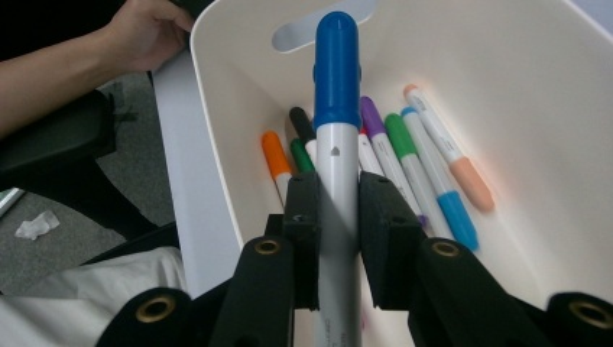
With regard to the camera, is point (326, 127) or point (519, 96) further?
point (519, 96)

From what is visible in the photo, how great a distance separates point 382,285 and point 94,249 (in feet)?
4.049

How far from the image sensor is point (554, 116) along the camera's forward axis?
18.7 cm

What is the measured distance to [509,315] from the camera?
0.168 feet

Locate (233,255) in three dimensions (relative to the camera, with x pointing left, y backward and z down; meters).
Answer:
(0.065, -0.280, 0.073)

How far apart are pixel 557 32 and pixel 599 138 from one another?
0.060 m

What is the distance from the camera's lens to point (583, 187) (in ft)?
0.607

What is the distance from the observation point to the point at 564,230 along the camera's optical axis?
0.207m

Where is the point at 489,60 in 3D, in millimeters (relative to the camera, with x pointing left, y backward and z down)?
(-129, -219, -80)

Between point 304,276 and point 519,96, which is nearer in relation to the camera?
point 304,276

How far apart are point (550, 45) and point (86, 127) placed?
0.398m

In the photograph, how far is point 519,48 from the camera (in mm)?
192

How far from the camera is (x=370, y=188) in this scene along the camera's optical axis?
91 millimetres

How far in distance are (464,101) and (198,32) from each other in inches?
8.32

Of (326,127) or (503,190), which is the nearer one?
(326,127)

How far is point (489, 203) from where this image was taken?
0.798 ft

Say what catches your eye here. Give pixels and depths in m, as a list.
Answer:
- white bin (550,109): 0.189 m
- blue-capped marker (336,109): 0.106 m

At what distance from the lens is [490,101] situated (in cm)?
23.4
